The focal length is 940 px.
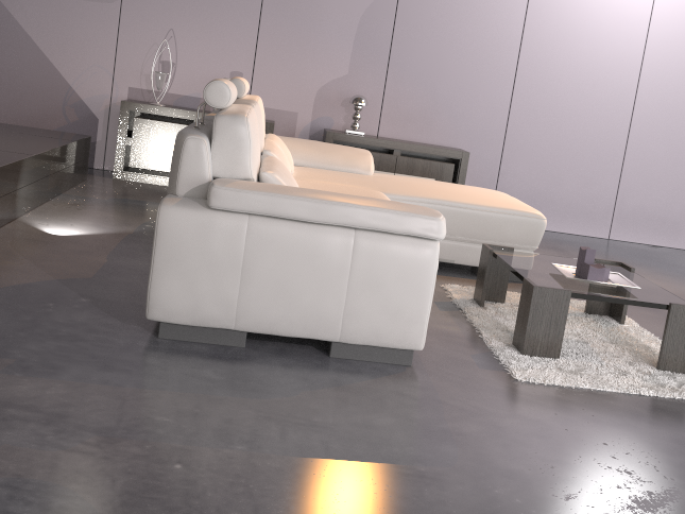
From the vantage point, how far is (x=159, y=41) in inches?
276

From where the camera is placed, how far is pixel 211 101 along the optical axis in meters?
3.36

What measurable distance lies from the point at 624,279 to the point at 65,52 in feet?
15.6

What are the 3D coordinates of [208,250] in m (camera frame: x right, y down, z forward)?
(-0.43, -0.02, 3.06)

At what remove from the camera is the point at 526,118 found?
730 cm

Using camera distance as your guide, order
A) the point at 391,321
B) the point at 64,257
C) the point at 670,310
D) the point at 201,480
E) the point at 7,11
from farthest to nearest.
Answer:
the point at 7,11
the point at 64,257
the point at 670,310
the point at 391,321
the point at 201,480

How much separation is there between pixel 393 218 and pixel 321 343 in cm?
56

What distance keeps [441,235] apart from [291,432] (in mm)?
944

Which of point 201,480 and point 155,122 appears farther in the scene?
point 155,122

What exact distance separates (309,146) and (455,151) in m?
1.70

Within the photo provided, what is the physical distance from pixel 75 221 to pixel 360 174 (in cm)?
158

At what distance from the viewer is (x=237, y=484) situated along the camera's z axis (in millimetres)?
2131

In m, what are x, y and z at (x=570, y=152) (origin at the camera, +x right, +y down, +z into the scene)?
(1.82, -0.83, 7.38)

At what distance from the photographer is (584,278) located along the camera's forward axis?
12.4ft

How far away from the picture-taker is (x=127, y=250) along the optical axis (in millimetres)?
4453

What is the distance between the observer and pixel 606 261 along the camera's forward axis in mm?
4390

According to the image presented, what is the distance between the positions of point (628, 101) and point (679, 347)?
166 inches

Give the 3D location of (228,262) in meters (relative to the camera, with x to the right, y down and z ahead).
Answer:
(-0.36, 0.02, 3.07)

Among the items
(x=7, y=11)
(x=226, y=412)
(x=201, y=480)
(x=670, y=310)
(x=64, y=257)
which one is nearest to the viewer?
(x=201, y=480)

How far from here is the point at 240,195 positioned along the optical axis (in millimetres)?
3042

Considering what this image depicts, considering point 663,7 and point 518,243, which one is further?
point 663,7

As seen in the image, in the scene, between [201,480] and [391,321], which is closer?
[201,480]

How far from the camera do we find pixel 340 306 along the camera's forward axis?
313 cm
